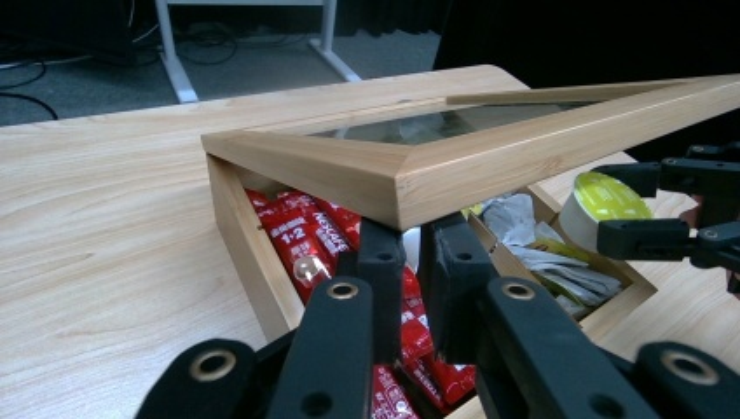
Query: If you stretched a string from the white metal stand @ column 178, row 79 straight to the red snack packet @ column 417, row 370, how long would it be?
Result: approximately 164.2 cm
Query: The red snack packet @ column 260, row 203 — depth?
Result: approximately 25.0 cm
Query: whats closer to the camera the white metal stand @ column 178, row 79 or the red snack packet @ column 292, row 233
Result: the red snack packet
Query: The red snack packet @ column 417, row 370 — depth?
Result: approximately 19.4 cm
